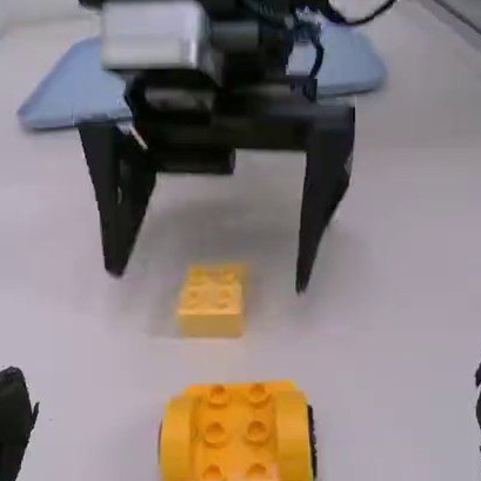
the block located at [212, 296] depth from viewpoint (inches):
9.5
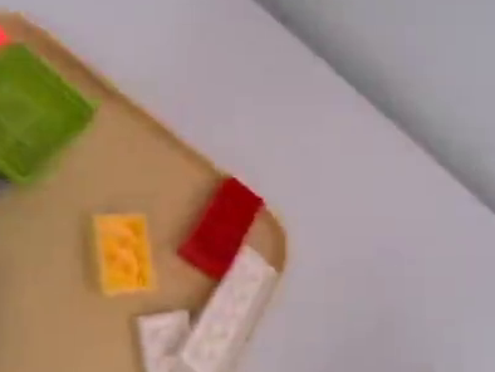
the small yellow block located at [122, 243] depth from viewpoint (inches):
12.0
